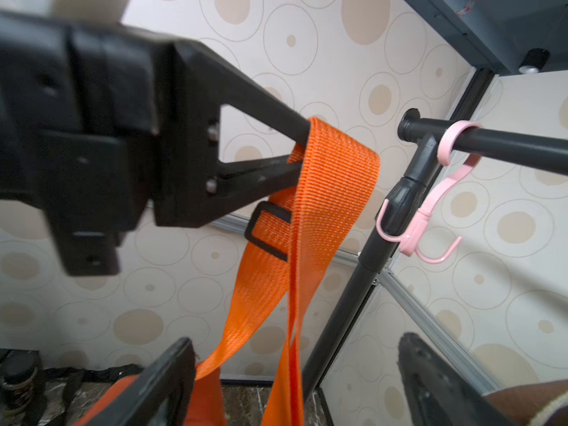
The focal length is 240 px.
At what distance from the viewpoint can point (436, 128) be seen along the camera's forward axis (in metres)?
0.20

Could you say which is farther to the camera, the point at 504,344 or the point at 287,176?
the point at 504,344

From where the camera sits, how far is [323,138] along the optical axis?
106mm

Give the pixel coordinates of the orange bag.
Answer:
(209, 405)

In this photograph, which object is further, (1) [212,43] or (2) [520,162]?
(1) [212,43]

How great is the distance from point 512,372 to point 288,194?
20.22 inches

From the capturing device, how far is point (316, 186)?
10.7 cm

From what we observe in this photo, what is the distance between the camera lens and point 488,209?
465 millimetres

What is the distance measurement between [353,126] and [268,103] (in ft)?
1.57

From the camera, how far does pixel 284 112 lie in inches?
3.93

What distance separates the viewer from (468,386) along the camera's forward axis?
0.07 m

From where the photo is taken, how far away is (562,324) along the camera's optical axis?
1.092 feet

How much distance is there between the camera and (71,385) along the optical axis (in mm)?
518

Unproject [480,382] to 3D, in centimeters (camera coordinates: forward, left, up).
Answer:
(38.6, -33.4, -26.8)

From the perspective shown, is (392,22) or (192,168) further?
(392,22)

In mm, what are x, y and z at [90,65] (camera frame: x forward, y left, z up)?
(53, 41, 29)

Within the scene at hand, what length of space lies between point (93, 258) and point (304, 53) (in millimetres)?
483

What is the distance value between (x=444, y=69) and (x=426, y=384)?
0.66 m
